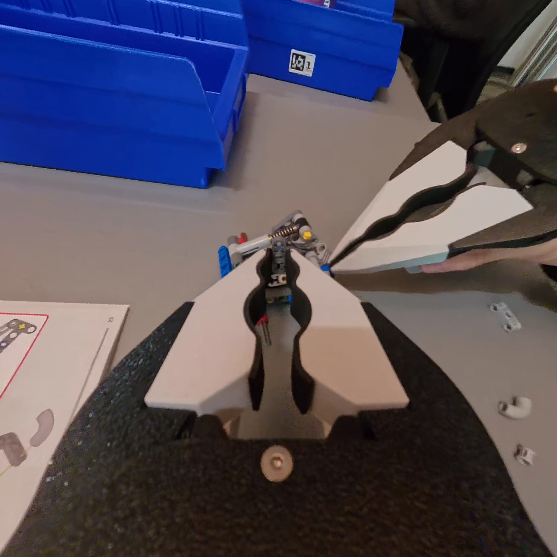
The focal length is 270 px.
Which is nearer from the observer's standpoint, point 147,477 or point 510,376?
point 147,477

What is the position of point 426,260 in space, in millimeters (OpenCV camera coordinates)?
(83, -10, 149)

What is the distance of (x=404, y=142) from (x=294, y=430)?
362 millimetres

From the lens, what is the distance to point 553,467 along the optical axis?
15.5 centimetres

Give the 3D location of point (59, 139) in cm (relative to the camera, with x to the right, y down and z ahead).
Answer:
(-17.3, -11.0, 21.0)

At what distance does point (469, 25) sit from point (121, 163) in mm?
846

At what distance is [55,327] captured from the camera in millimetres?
161

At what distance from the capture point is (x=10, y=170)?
230 millimetres

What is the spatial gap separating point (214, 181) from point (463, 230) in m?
0.209

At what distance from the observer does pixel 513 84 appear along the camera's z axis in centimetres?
281.4

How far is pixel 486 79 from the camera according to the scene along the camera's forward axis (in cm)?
77.3

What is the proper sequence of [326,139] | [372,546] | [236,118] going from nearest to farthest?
[372,546]
[236,118]
[326,139]

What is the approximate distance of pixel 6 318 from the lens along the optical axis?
6.32 inches

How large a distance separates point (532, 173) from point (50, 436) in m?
0.271

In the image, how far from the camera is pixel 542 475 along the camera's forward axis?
0.152 metres

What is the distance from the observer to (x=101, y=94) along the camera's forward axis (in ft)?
0.581

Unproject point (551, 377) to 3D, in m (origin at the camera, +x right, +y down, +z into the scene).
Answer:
(0.191, 0.070, 0.186)

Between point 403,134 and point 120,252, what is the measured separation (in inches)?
14.53

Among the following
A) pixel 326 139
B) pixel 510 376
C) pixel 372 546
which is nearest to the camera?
pixel 372 546

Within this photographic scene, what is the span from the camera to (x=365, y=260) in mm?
159

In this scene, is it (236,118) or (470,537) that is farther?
(236,118)

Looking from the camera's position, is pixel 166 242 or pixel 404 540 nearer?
pixel 404 540

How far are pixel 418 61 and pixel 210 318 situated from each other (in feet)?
3.317
